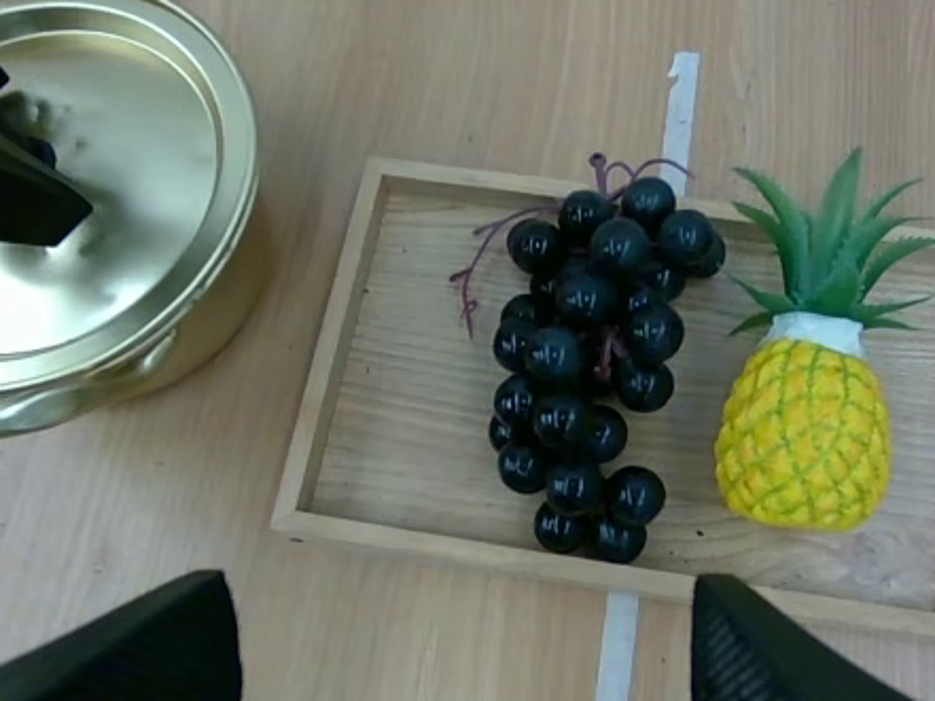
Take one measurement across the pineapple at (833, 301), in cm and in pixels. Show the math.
Actual size ≈ 12.4 cm
Edge pixels: (814, 527), (845, 162)
Apparent size = √((845 - 814)² + (527 - 162)²) = 366 px
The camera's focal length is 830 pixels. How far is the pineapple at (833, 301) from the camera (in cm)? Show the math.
Depth = focal length × actual size / apparent size = 830 × 12.4 / 366 = 28.1 cm
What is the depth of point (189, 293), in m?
0.281
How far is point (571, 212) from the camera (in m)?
0.312
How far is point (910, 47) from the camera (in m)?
0.387
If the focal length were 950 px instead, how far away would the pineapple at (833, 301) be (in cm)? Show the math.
Depth = focal length × actual size / apparent size = 950 × 12.4 / 366 = 32.2 cm
